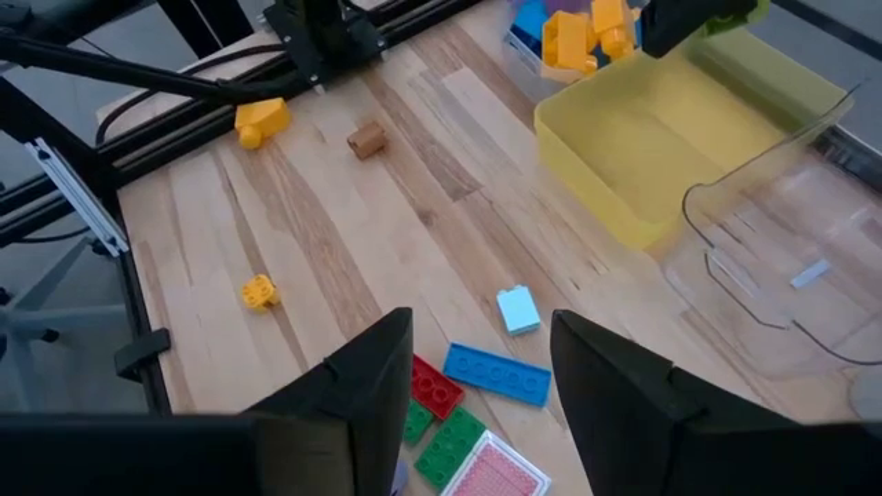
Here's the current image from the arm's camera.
If this picture were rotated 90 degrees counterclockwise, which of the blue brick at (483,369) or the pink-backed card at (494,474) would be further left? -> The blue brick.
Scanning upward from the bottom edge of the image, which of the green brick at (451,445) or the blue brick at (483,369) do you hit first? -> The green brick.
